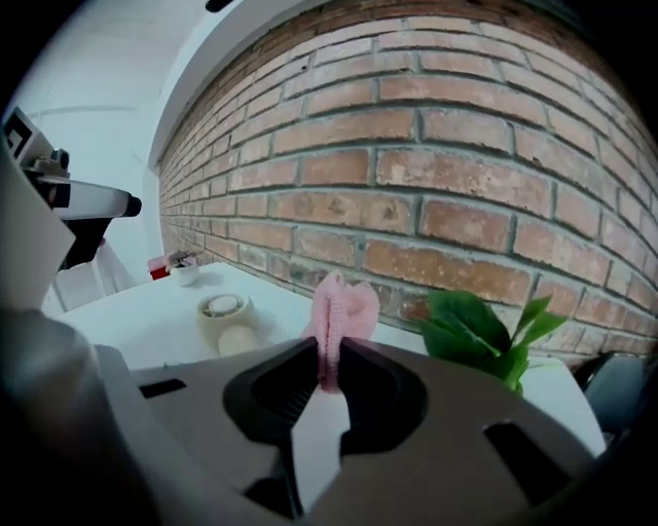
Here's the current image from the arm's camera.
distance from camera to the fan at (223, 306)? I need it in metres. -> 0.155m.
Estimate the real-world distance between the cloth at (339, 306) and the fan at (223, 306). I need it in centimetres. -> 14.1cm.
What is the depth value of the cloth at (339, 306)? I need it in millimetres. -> 103mm.
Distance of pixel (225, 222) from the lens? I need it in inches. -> 14.2in.
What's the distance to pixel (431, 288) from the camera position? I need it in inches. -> 6.8in.
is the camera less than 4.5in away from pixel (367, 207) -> No.
